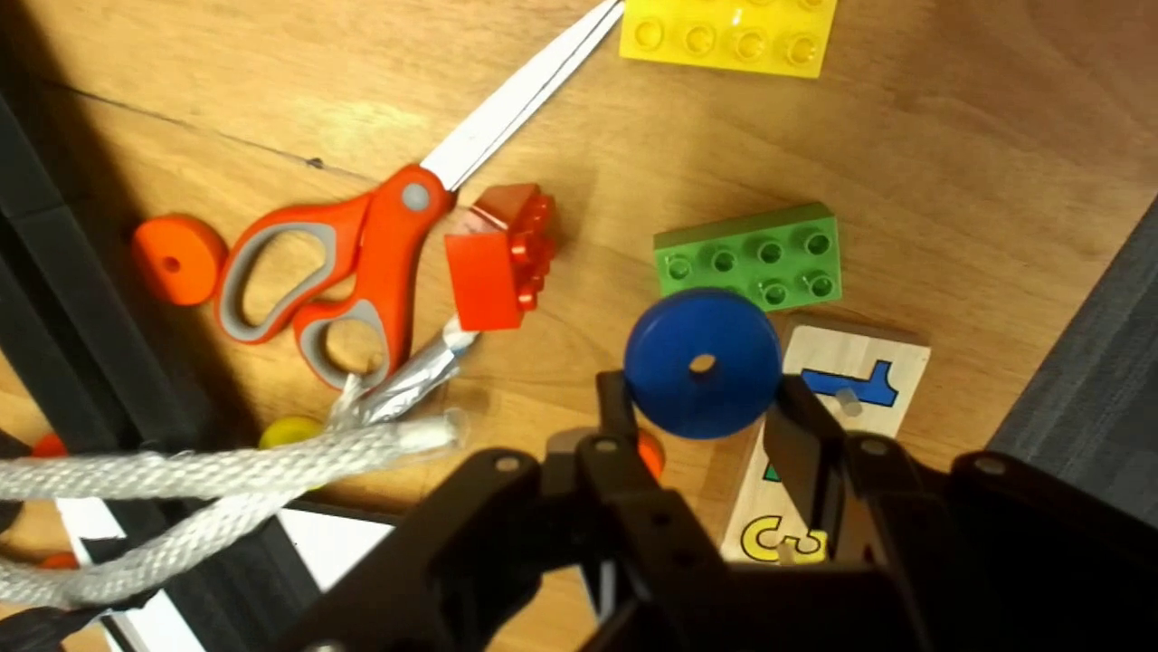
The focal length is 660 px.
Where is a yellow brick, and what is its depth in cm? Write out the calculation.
Location: (724, 42)
Edge pixels: (620, 39), (828, 39)
Size in the image = 828 − 620 = 208 px
Physical size ≈ 6.5 cm
Distance = focal length × physical size ÷ size in the image = 660 × 6.5 ÷ 208 = 20.6 cm
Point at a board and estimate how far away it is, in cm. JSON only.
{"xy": [868, 349], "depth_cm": 25.7}
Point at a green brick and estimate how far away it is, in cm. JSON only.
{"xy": [747, 254], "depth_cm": 23.9}
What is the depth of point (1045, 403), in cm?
126.1
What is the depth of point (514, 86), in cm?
23.3
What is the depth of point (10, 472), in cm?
28.1
